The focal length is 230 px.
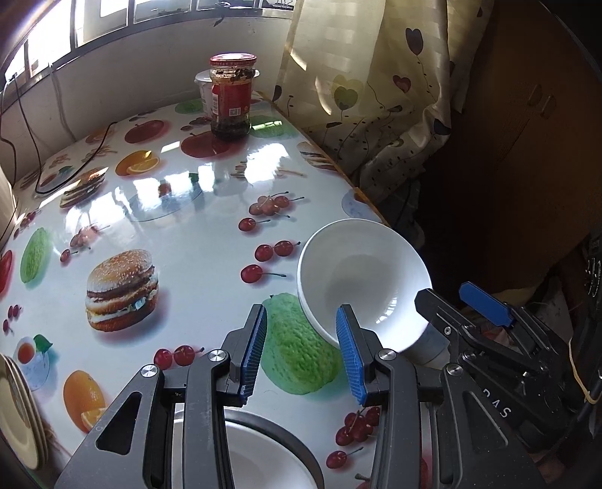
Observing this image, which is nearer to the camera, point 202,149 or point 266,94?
point 202,149

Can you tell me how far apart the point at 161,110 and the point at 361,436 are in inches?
24.64

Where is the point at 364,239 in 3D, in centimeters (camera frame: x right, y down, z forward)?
(5.5, -1.1, 19.0)

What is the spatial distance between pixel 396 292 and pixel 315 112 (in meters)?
0.42

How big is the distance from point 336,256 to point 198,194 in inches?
7.16

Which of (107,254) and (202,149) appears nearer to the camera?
(107,254)

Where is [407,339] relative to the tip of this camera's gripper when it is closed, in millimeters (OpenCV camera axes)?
(78, 29, 15)

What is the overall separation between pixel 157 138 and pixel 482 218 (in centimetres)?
97.4

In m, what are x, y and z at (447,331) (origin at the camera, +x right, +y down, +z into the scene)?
(0.089, 0.047, 0.111)

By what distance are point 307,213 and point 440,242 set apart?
78.7cm

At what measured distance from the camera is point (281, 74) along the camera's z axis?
15.49 inches

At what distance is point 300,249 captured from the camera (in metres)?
0.24

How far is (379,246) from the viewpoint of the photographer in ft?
0.63

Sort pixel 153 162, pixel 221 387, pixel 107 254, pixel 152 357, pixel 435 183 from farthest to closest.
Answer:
pixel 435 183 > pixel 153 162 > pixel 107 254 > pixel 152 357 > pixel 221 387

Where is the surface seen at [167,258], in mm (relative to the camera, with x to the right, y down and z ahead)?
(-132, 6, 204)

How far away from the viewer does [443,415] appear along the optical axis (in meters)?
0.05

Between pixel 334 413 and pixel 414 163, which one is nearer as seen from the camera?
pixel 334 413

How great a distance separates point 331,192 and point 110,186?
1.040 ft

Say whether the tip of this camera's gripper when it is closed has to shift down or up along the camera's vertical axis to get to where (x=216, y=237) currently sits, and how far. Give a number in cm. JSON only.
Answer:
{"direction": "up", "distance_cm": 5.0}

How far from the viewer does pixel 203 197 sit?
0.25 m

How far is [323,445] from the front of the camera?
5.52 inches

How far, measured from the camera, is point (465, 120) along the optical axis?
0.56m

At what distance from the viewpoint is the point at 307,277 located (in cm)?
16.1

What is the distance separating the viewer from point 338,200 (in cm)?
28.1

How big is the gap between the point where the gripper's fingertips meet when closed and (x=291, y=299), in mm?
77

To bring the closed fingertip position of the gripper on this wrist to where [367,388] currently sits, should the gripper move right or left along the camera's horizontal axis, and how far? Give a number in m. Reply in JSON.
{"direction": "right", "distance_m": 0.022}

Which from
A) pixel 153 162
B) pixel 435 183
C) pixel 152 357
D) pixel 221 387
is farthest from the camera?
pixel 435 183
